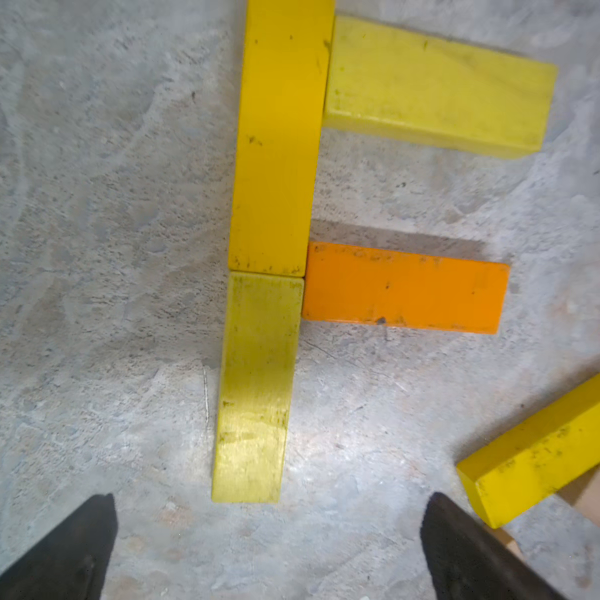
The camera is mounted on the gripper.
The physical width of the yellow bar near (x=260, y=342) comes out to 3 centimetres.
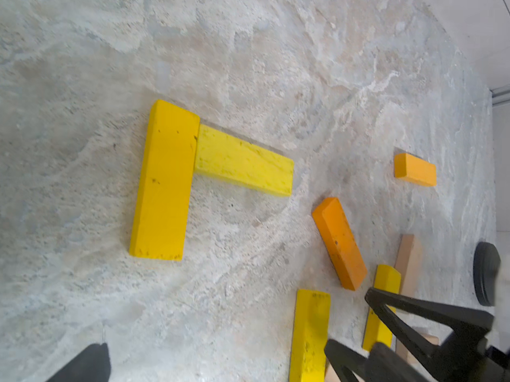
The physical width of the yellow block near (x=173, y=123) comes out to 3 centimetres.
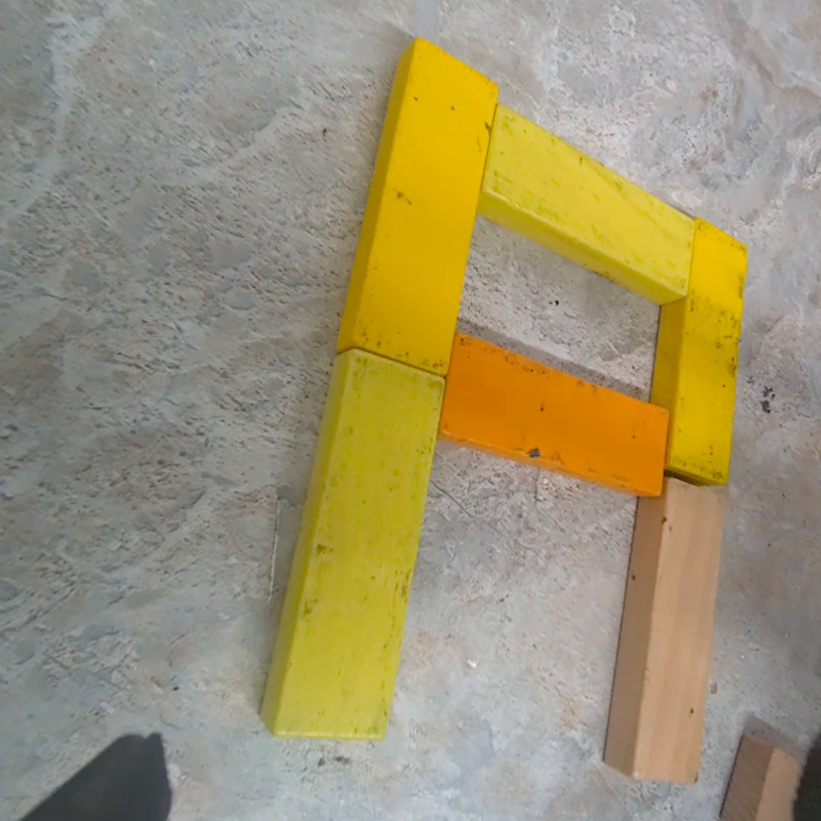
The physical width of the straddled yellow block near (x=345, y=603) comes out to 3 centimetres.
